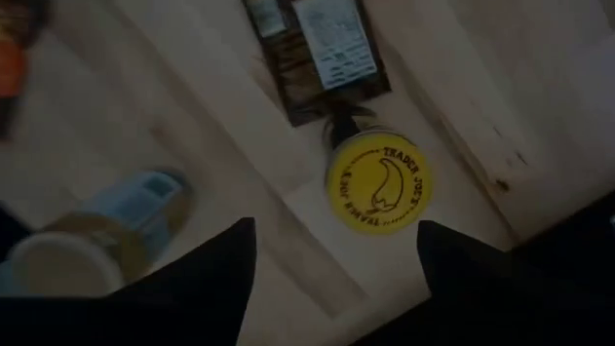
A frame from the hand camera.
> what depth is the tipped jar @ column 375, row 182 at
That's 14.3 centimetres.
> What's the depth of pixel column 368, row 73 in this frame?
It's roughly 22.5 centimetres from the lens.
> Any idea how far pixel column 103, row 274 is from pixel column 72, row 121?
About 15.0 centimetres, straight-line.
